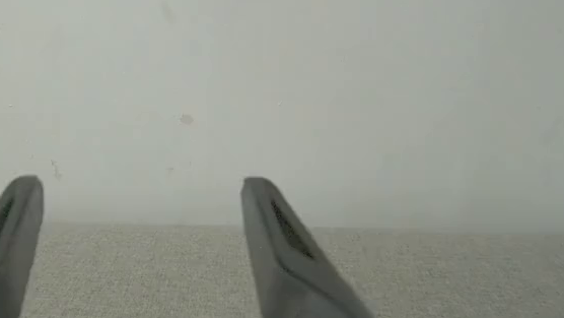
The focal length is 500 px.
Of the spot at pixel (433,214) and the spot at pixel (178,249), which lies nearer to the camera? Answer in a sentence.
Depth-wise, of the spot at pixel (433,214) and the spot at pixel (178,249), the nearer is the spot at pixel (178,249).
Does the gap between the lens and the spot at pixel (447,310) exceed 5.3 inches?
yes
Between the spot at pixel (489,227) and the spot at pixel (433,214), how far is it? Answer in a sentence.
The direct distance between the spot at pixel (433,214) and the spot at pixel (489,227) works out to 2 inches.
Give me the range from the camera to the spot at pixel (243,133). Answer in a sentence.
The distance between the lens and the spot at pixel (243,133) is 16 inches.
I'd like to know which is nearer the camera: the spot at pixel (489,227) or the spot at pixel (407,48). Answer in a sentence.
Between the spot at pixel (407,48) and the spot at pixel (489,227), the nearer to the camera turns out to be the spot at pixel (407,48).
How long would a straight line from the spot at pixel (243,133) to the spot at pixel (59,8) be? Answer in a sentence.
From the spot at pixel (243,133) to the spot at pixel (59,8) it is 7 inches.
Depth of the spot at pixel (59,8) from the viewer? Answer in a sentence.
Looking through the camera, the spot at pixel (59,8) is about 14 inches away.
